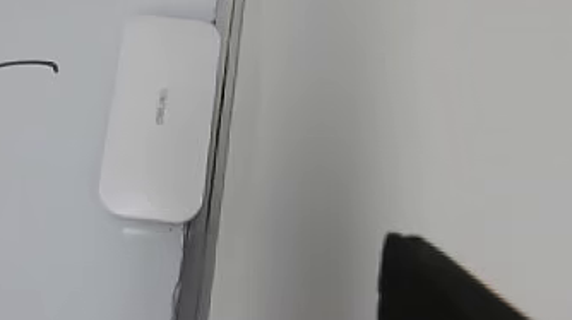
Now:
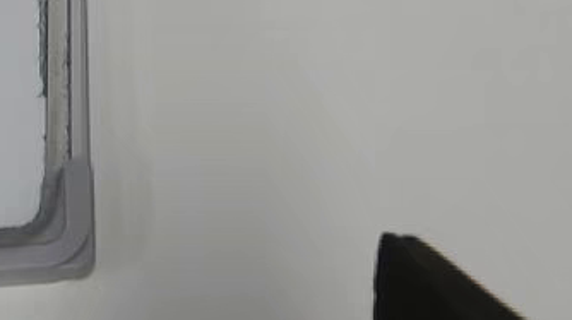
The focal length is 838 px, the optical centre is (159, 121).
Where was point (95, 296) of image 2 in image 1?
out of view
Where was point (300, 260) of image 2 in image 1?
out of view
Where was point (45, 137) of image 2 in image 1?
out of view
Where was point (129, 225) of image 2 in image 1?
out of view
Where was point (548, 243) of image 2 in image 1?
out of view
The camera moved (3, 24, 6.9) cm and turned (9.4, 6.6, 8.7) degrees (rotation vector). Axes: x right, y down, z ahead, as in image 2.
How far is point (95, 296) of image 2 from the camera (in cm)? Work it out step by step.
Match in image 1: out of view, so can't triangulate
Estimated depth: about 33.0 cm
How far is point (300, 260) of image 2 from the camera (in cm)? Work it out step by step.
Match in image 1: out of view, so can't triangulate
Estimated depth: about 33.9 cm
